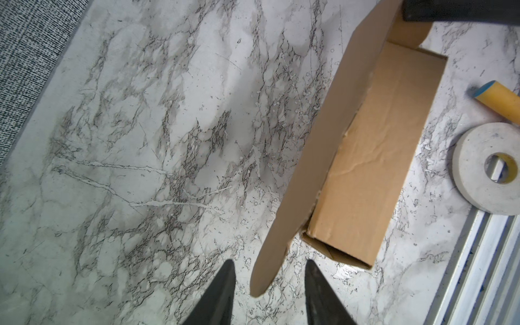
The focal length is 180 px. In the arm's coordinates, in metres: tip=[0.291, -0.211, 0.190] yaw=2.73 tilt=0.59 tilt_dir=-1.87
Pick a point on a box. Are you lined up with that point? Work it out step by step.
Box: pixel (347, 179)
Where the gripper would land: (274, 217)
Gap right in the image ≈ 0.055 m
Gap up in the image ≈ 0.046 m
Image right, in the arm's axes = (cos(yaw), sin(yaw)) = (cos(2.73), sin(2.73)) = (-0.916, 0.400)
Image up, in the arm's axes = (-sin(yaw), cos(yaw)) = (-0.400, -0.916)
Move = gap right * image right + gap up * image up = 0.055 * (-0.916, 0.400) + 0.046 * (-0.400, -0.916) = (-0.069, -0.020) m
Goal = tip + move = (0.291, -0.211) + (-0.069, -0.020) = (0.222, -0.231) m
Length of the move = sqrt((-0.069)^2 + (-0.020)^2) = 0.072 m
Lined up (within 0.02 m)? 0.072 >= 0.02, so no
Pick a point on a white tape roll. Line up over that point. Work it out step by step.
White tape roll: pixel (475, 147)
Where the gripper would land: (274, 217)
Gap right in the image ≈ 0.285 m
Gap up in the image ≈ 0.095 m
Image right, in the arm's axes = (cos(yaw), sin(yaw)) = (cos(2.73), sin(2.73)) = (-0.916, 0.400)
Image up, in the arm's axes = (-sin(yaw), cos(yaw)) = (-0.400, -0.916)
Move = gap right * image right + gap up * image up = 0.285 * (-0.916, 0.400) + 0.095 * (-0.400, -0.916) = (-0.299, 0.027) m
Goal = tip + move = (0.291, -0.211) + (-0.299, 0.027) = (-0.008, -0.184) m
Length of the move = sqrt((-0.299)^2 + 0.027^2) = 0.300 m
Lined up before the move (within 0.02 m)? 0.300 >= 0.02, so no
